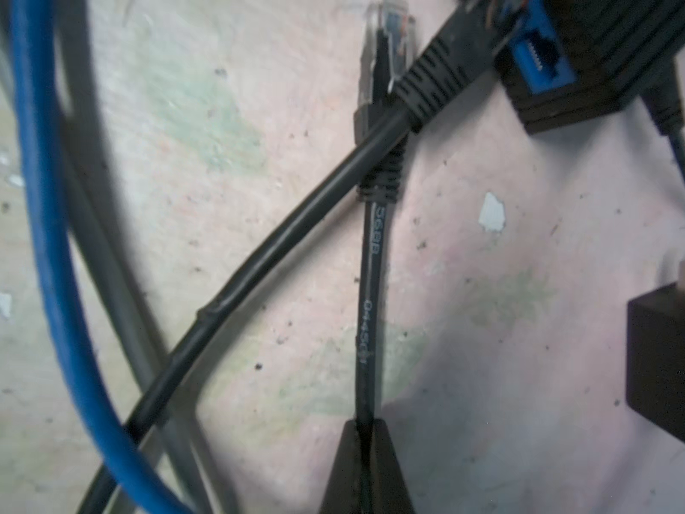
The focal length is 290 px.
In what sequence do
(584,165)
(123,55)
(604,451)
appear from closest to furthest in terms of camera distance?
(123,55) → (584,165) → (604,451)

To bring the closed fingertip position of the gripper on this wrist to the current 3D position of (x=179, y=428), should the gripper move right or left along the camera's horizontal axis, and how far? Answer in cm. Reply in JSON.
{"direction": "left", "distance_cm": 5.6}

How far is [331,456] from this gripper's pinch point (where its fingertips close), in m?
0.019

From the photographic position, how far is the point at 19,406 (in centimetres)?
8.5

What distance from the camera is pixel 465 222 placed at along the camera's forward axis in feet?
0.301

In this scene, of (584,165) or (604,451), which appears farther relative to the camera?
(604,451)

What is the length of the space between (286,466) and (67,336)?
7.4 cm

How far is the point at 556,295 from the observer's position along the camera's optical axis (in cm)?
10.2

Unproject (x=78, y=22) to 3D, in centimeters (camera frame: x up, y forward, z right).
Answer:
(4.8, 7.1, -5.8)

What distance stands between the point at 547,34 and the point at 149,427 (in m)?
0.137

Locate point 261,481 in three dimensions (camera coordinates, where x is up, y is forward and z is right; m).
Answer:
(-0.073, 0.100, -0.028)

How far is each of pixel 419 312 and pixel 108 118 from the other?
0.098 metres

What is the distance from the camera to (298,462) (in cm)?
10.1

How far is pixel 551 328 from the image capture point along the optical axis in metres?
0.105

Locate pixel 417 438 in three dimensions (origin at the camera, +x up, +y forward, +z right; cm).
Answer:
(-6.5, 10.6, 2.9)

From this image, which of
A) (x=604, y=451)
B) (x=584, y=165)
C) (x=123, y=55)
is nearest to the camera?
(x=123, y=55)

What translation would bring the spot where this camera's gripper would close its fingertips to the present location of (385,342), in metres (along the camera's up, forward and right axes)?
(0.027, 0.004, 0.009)

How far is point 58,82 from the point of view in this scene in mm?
72

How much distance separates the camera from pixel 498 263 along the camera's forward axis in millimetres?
96

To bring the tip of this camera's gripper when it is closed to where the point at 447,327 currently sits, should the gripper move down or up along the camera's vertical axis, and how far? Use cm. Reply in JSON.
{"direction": "up", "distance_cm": 3.1}

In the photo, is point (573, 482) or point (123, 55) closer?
point (123, 55)

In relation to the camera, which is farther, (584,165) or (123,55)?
(584,165)

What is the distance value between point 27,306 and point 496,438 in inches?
6.26

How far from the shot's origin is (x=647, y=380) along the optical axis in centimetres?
10.2

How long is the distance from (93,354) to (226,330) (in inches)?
1.15

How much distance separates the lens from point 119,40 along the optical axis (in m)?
0.072

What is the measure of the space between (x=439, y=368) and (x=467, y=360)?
11 millimetres
